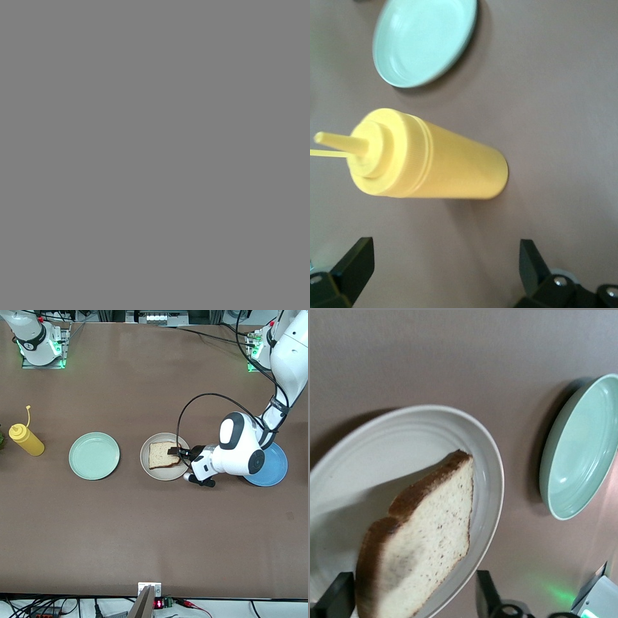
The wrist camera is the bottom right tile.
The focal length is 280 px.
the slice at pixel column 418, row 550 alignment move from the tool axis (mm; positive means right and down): [0, -14]
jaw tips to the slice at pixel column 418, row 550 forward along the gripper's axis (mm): 15
